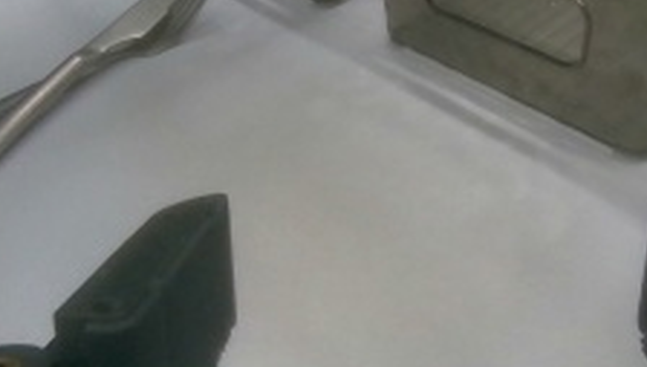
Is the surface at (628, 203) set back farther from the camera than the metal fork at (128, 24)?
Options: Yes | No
No
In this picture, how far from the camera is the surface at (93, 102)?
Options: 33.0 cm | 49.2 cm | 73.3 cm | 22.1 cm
33.0 cm
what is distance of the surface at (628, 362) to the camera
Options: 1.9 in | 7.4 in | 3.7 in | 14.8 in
7.4 in
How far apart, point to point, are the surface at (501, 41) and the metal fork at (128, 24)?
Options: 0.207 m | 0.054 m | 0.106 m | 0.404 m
0.207 m
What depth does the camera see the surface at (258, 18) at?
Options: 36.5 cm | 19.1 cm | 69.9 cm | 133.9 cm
36.5 cm
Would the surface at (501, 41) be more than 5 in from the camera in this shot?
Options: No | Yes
Yes
